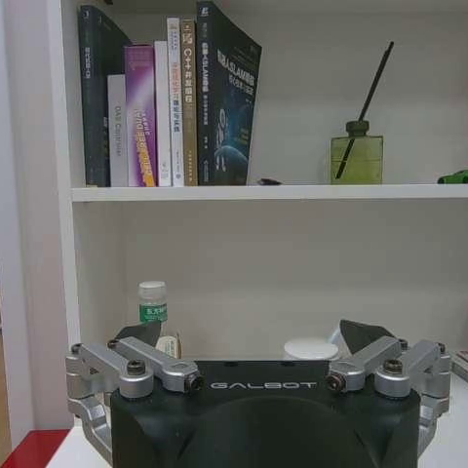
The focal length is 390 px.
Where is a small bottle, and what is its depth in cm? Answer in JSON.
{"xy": [361, 170], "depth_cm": 69.1}
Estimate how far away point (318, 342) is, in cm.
57.8
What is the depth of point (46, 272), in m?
0.78
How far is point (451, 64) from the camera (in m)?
0.73
